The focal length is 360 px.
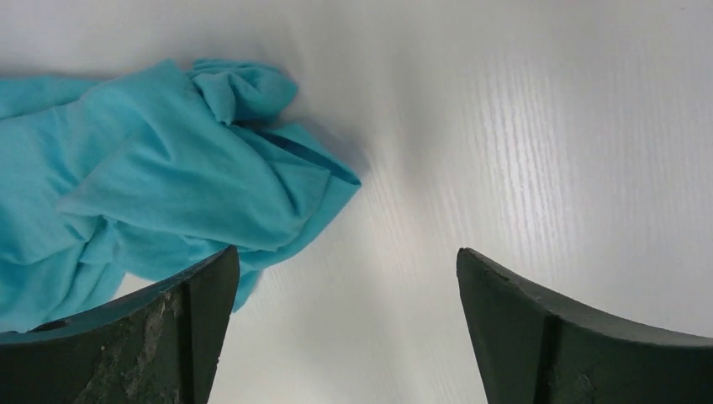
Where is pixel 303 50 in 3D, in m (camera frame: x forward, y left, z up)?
(0.229, 0.034, 0.098)

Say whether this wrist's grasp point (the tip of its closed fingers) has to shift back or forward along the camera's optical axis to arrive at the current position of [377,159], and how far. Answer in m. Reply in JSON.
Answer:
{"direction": "forward", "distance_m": 0.094}

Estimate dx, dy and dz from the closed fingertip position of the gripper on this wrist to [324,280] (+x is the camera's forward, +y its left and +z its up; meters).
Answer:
(0.130, 0.020, -0.038)

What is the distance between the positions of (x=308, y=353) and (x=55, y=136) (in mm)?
255

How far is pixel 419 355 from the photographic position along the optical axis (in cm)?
28.4

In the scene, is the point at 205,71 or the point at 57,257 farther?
the point at 57,257

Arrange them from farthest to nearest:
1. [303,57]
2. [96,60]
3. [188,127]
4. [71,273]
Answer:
[71,273] → [96,60] → [303,57] → [188,127]

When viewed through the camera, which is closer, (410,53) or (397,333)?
(410,53)

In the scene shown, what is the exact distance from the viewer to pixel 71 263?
0.304 m

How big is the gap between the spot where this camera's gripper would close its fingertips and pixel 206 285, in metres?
0.056

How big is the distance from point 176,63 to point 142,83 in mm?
48

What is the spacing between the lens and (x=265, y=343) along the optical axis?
30.8 centimetres

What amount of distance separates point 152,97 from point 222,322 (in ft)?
0.480

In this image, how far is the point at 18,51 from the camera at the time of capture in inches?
10.39

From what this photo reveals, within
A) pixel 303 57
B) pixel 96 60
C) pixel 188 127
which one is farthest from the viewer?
pixel 96 60

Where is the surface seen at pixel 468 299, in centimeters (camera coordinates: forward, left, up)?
(13.3, -4.1, -3.5)

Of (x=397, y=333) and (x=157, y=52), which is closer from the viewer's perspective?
(x=157, y=52)

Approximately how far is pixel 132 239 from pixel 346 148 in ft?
0.519

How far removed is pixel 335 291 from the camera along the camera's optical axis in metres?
0.280

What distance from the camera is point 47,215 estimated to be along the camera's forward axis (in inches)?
11.90

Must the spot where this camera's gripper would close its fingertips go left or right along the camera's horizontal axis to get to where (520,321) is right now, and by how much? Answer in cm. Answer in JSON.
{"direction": "right", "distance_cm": 4.6}

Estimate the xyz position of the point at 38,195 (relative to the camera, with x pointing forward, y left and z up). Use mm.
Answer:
(299, 265, 7)

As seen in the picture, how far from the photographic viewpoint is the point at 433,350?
11.04 inches

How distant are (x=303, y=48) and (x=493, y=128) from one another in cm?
12.9

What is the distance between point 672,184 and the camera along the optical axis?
0.709 feet

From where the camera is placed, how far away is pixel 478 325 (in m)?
0.122

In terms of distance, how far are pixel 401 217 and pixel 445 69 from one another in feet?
0.325
